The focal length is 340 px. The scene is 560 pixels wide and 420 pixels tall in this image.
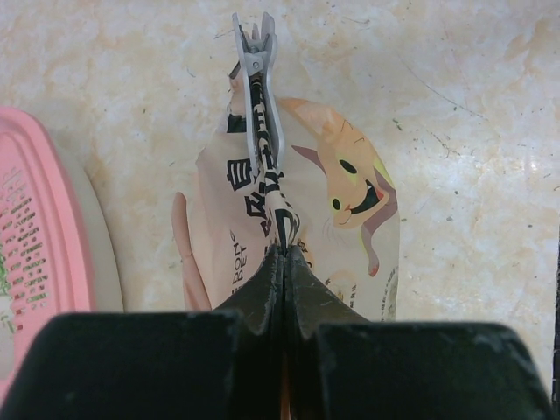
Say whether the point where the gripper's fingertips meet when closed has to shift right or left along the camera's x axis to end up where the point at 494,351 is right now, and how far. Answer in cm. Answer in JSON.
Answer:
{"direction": "right", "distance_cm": 1.9}

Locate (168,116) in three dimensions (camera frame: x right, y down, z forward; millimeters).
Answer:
(-125, -101, 367)

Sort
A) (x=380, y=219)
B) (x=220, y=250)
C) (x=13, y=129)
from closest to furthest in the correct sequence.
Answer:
1. (x=220, y=250)
2. (x=380, y=219)
3. (x=13, y=129)

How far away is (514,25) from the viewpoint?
0.311 m

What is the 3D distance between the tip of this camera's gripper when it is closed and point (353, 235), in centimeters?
6.1

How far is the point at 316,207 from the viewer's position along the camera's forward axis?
175 millimetres

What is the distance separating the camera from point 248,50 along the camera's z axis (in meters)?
0.184

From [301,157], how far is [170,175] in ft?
0.718

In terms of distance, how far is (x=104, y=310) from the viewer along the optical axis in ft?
0.946

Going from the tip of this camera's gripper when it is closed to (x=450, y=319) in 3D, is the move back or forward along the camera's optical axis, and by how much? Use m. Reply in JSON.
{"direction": "back", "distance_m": 0.115}

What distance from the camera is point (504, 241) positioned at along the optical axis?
0.936 ft

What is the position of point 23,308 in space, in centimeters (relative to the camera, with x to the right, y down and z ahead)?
(-20.7, 7.7, 26.7)

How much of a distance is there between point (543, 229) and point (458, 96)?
0.446 ft

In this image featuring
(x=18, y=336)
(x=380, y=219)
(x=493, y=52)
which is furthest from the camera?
(x=493, y=52)

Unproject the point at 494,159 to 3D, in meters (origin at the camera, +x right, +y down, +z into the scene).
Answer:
(0.184, -0.045, 0.297)

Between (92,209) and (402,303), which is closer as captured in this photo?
(402,303)

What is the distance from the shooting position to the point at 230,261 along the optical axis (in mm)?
179

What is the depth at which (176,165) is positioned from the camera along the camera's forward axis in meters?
0.356

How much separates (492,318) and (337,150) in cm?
20.0

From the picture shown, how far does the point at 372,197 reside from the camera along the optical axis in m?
0.210

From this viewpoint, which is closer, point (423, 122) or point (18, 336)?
point (18, 336)

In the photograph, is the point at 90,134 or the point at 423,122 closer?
the point at 423,122

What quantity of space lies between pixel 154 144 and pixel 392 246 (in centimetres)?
27.0

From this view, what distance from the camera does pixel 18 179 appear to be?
27.8 cm

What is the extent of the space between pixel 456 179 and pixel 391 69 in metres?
0.122

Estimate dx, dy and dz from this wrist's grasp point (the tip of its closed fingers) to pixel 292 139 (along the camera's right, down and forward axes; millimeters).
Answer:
(3, -57, 33)

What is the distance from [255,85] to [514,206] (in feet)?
0.804
